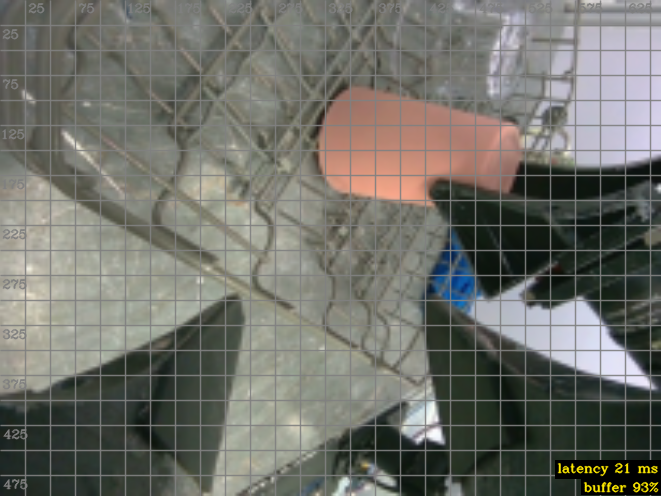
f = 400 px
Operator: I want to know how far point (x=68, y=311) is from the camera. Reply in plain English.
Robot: It's about 0.217 m away.
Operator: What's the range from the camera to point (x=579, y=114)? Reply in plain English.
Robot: Around 0.733 m.
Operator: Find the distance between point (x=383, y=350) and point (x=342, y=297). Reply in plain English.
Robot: They're about 0.173 m apart.
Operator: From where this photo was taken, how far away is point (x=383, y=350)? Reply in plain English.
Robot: Maybe 0.565 m.
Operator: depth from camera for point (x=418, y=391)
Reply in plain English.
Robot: About 0.760 m from the camera.
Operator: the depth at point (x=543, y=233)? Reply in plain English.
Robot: 0.216 m or so.
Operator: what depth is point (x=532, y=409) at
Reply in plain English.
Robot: Depth: 0.065 m.
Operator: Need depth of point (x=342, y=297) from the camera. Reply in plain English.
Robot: The camera is 0.431 m from point (x=342, y=297).
